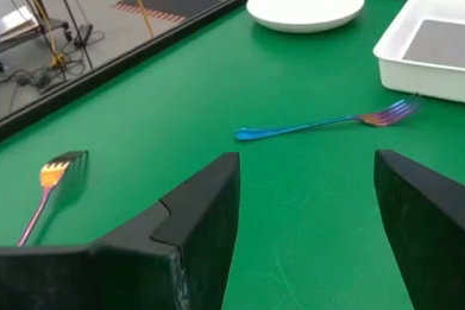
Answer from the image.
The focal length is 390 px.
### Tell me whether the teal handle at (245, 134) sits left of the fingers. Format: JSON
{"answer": true}

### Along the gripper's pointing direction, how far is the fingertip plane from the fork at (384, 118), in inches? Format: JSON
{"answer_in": 11.6}

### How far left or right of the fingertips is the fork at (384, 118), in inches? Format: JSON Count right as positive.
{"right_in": 4.4}

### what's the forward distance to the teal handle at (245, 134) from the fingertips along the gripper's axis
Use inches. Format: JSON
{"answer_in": 11.2}

